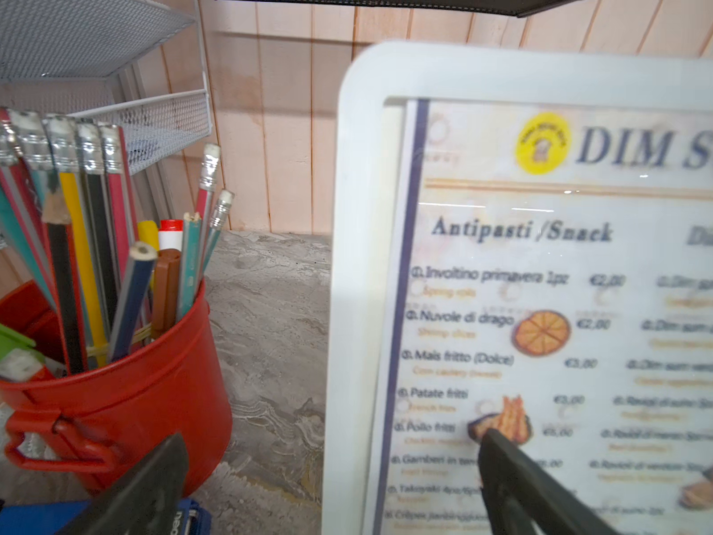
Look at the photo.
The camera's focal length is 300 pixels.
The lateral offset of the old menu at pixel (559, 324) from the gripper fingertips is seven centimetres right.
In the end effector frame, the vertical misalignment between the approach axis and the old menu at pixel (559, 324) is four centimetres up.
